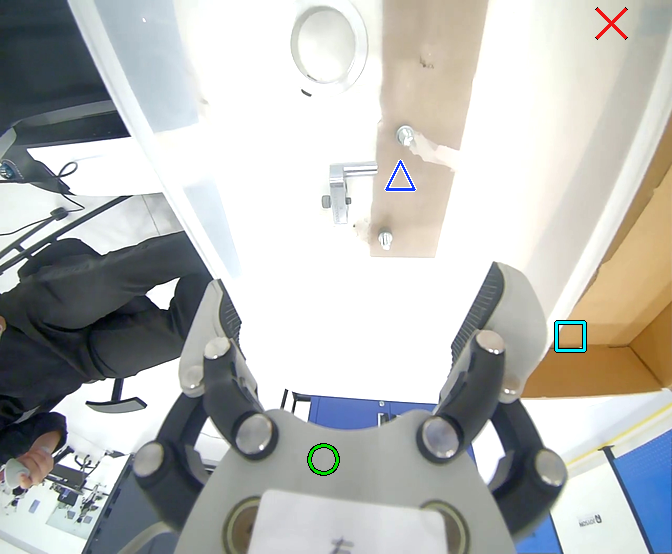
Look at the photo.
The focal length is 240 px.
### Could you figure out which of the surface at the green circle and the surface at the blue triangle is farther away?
surface at the blue triangle

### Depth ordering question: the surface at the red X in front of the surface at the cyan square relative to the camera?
Yes

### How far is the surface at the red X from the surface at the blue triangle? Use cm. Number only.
14.3

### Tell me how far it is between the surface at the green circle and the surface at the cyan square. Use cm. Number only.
37.3

